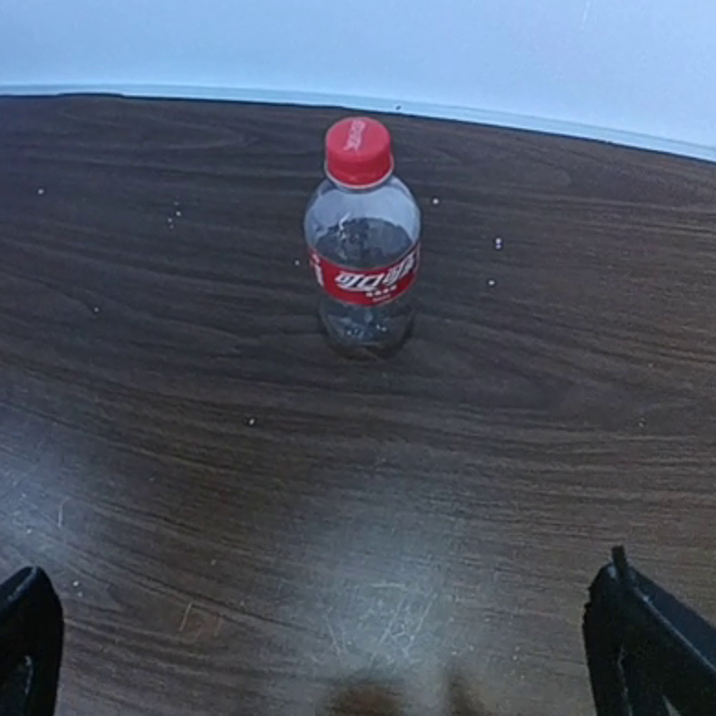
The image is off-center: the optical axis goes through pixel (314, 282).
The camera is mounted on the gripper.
Give the bottle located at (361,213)'s location relative to the fingertip point as (x, y, z) in millimetres; axes follow the camera with x right, y down, z forward. -> [21, -88, 208]
